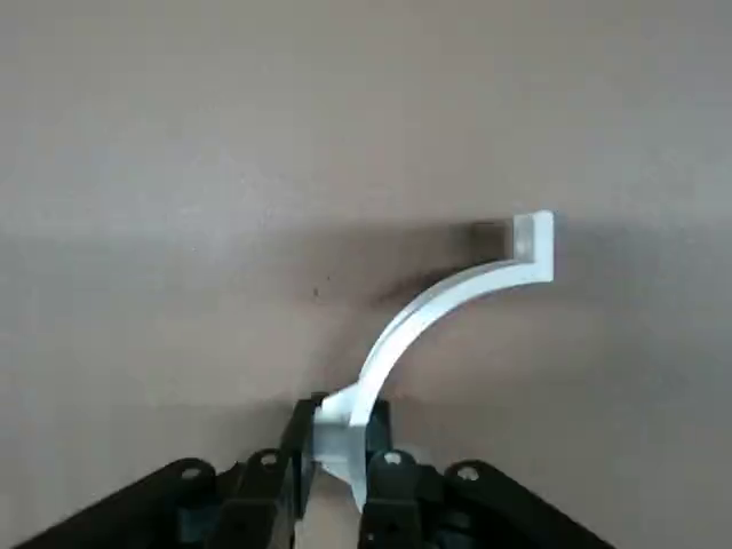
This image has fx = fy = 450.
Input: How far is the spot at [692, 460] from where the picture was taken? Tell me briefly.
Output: Looks like 16.0 cm.
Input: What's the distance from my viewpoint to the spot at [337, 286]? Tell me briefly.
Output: Its depth is about 15.6 cm.
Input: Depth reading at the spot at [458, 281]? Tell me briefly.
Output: Its depth is about 14.2 cm.
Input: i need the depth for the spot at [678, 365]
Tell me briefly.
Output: 15.8 cm, roughly.
